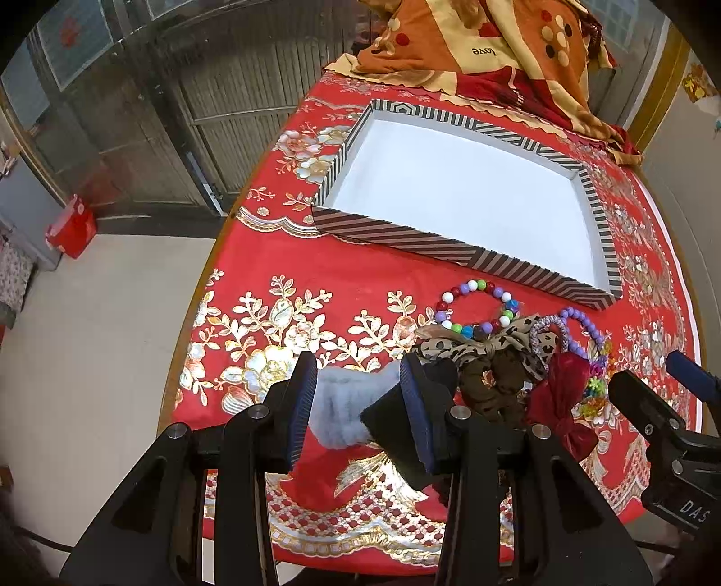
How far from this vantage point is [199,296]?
0.227 metres

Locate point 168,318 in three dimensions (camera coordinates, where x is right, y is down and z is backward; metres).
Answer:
(-0.893, 0.113, -1.095)

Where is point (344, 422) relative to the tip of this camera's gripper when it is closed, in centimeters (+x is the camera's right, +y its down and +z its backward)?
(-0.7, 4.1, -2.3)

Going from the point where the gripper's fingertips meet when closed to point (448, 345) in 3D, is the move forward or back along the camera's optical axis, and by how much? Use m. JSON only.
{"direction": "forward", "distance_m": 0.069}

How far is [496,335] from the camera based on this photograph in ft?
0.655

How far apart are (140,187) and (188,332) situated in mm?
1490

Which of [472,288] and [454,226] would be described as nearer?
[472,288]

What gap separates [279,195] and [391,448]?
0.859 feet

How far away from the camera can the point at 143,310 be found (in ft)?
3.639

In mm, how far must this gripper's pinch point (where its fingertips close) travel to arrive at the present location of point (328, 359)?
86

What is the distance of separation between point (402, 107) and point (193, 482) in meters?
0.419

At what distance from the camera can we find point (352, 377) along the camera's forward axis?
0.547 ft

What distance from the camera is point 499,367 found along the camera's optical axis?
0.189 metres

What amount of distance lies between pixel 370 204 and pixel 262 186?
12.0 centimetres

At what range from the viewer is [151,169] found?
964mm

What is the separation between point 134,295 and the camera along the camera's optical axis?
1.146 metres

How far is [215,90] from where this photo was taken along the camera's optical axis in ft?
2.247

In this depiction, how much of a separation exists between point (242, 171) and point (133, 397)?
1.172 meters

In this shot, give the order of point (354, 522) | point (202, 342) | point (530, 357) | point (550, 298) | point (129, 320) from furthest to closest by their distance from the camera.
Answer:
point (129, 320), point (550, 298), point (202, 342), point (530, 357), point (354, 522)

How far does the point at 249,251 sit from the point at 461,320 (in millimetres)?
201

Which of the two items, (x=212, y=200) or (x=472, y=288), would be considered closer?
(x=472, y=288)

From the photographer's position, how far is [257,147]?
94.1cm

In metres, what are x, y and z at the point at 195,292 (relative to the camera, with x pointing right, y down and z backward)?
(-0.154, -0.002, -0.235)

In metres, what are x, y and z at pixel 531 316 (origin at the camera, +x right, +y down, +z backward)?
(0.148, 0.019, -0.203)

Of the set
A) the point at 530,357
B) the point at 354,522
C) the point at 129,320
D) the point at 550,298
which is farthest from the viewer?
the point at 129,320

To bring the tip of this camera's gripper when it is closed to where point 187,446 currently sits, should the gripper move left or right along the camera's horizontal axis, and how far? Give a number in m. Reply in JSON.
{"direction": "left", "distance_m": 0.048}

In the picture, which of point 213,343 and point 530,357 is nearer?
point 530,357
